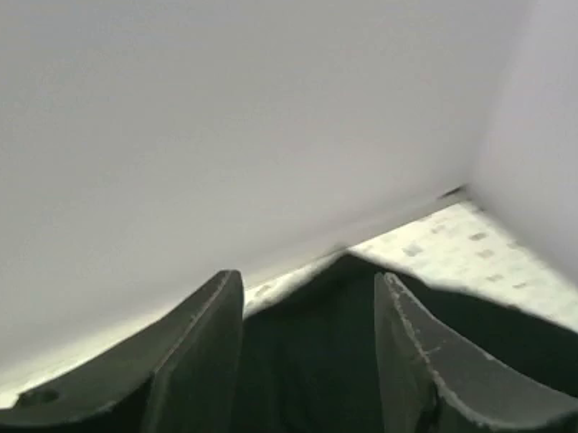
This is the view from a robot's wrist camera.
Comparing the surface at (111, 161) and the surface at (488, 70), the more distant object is the surface at (488, 70).
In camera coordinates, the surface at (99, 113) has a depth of 505 millimeters.
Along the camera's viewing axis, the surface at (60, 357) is 617 millimeters out.
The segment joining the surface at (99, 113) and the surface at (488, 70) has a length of 534 millimeters.
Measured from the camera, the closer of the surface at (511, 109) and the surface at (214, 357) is the surface at (214, 357).
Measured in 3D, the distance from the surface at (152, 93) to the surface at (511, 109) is 586 millimeters.
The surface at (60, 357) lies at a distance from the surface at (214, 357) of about 562 millimeters.
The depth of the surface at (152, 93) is 519 millimeters.
